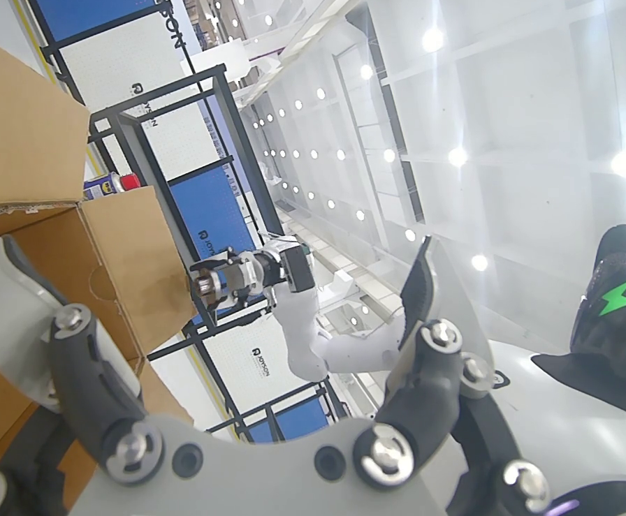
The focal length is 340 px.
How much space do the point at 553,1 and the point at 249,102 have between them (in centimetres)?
647.8

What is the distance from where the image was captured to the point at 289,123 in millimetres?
8563

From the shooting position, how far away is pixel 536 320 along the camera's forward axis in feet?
18.232

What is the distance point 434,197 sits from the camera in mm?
6334

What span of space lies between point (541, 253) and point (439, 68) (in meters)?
3.130

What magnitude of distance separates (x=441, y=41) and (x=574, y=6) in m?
1.826

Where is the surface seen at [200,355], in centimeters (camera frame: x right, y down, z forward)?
(-104.8, 92.3, 310.6)

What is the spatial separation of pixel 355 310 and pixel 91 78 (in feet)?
21.321

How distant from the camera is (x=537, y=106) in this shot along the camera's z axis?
4425 millimetres

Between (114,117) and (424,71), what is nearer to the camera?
(114,117)

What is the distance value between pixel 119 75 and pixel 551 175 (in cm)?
521.2

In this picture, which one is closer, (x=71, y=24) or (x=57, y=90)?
(x=57, y=90)

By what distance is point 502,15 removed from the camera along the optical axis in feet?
13.721

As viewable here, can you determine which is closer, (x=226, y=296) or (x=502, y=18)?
(x=226, y=296)

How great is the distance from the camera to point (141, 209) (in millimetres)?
463

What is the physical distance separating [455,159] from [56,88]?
240.99 inches

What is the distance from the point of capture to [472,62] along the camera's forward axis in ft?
15.782

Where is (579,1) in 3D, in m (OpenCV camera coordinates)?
(2.841, -2.686, 3.452)

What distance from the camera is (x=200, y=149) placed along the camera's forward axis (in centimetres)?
284.1

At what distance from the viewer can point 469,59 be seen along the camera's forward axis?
482.2 centimetres

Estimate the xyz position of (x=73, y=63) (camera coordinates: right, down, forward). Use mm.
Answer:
(-1924, -1572, 2264)

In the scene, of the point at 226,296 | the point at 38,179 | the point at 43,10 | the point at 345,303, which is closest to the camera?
the point at 38,179

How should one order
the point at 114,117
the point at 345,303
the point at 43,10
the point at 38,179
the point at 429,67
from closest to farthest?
1. the point at 38,179
2. the point at 114,117
3. the point at 43,10
4. the point at 429,67
5. the point at 345,303
